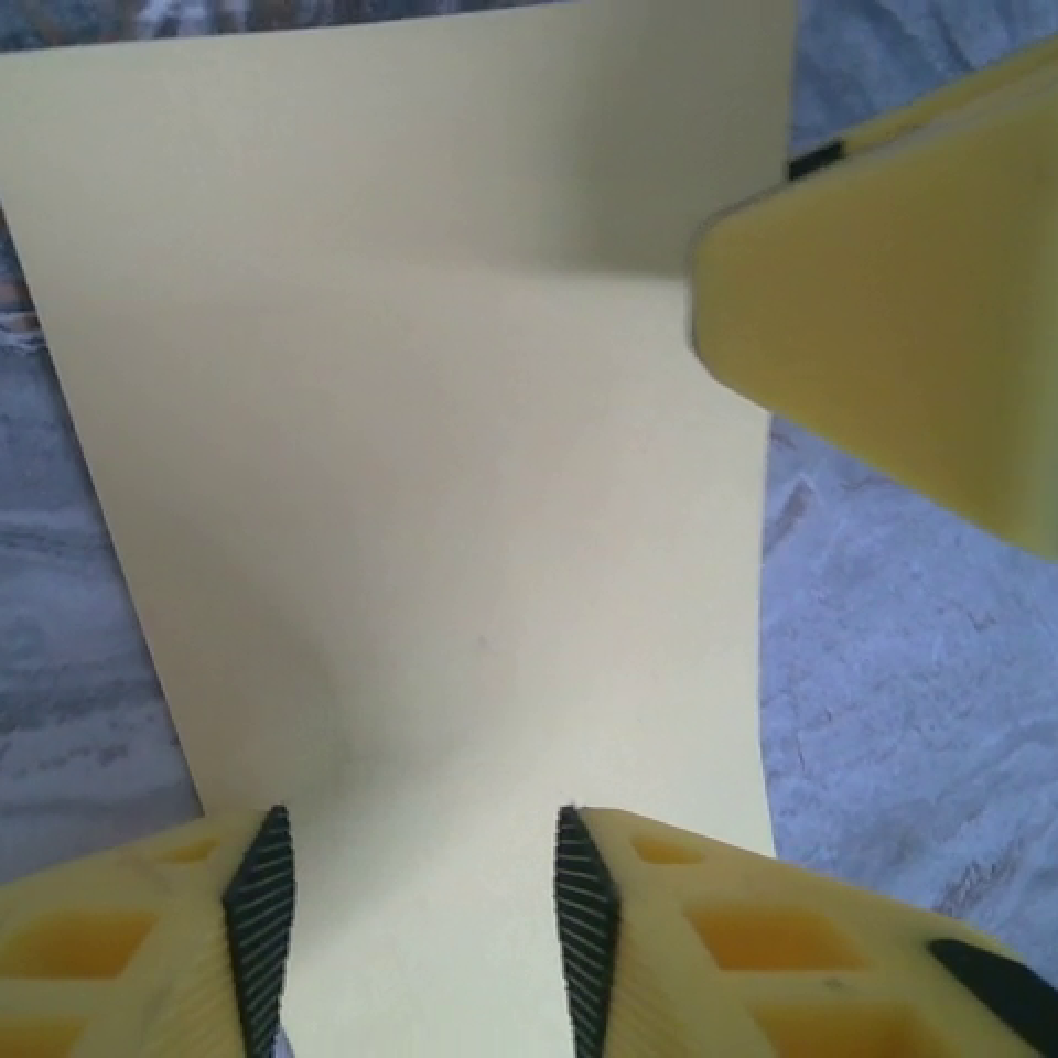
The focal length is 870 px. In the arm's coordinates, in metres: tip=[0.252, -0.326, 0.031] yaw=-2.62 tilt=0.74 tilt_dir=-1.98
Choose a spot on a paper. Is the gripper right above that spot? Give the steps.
Paper: at (424, 486)
Spot straight below the gripper: (348, 813)
Error right in the picture ≈ 0.011 m
Error up in the picture ≈ 0.040 m
Picture right, in the arm's axes = (cos(yaw), sin(yaw)) = (cos(-2.62), sin(-2.62)) = (-0.867, -0.498)
Picture up, in the arm's axes = (-sin(yaw), cos(yaw)) = (0.498, -0.867)
Move = error right × picture right + error up × picture up = 0.011 × (-0.867, -0.498) + 0.040 × (0.498, -0.867) = (0.010, -0.040) m
Target = tip + move = (0.252, -0.326) + (0.010, -0.040) = (0.262, -0.366) m
Length of the move = √(0.010² + (-0.040)²) = 0.041 m
Lined up (within 0.02 m)? 0.041 ≥ 0.02, so no
